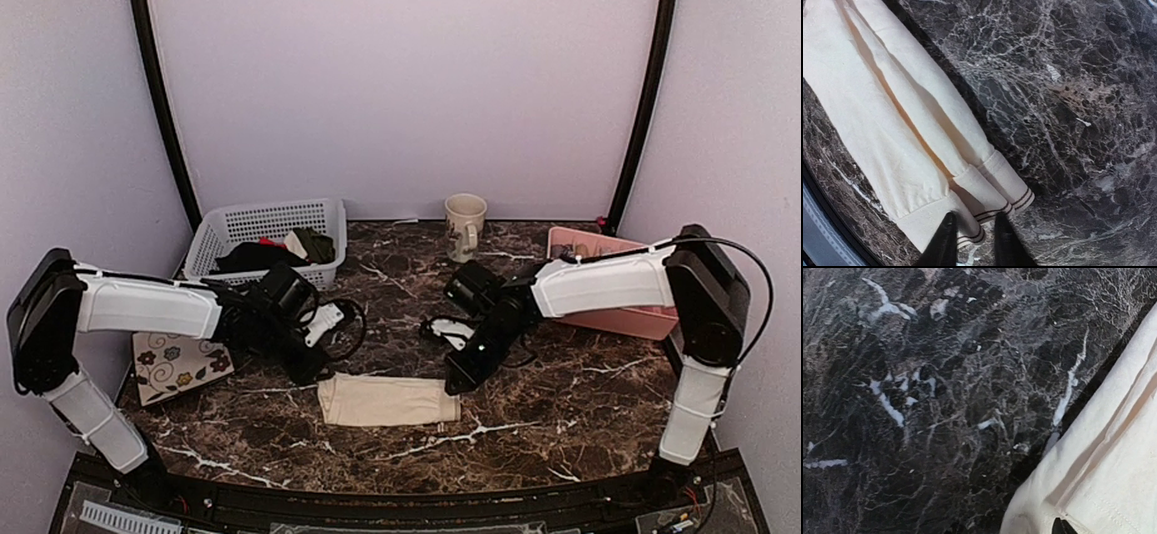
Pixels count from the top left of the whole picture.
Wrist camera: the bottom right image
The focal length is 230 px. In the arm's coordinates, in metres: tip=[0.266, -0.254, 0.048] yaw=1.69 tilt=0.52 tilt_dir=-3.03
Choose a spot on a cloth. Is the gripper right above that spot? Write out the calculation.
Cloth: at (1143, 436)
Where the gripper would land: (1009, 518)
Gap right in the image ~ 0.073 m
Gap up in the image ~ 0.041 m
Image right, in the arm's axes = (cos(yaw), sin(yaw)) = (cos(1.69), sin(1.69)) = (-0.119, 0.993)
Image up, in the arm's axes = (-sin(yaw), cos(yaw)) = (-0.993, -0.119)
Move = gap right * image right + gap up * image up = 0.073 * (-0.119, 0.993) + 0.041 * (-0.993, -0.119) = (-0.049, 0.068) m
Goal = tip + move = (0.266, -0.254) + (-0.049, 0.068) = (0.217, -0.186) m
Distance to move = sqrt((-0.049)**2 + 0.068**2) = 0.084 m
Lined up (within 0.02 m)? 0.084 >= 0.02, so no
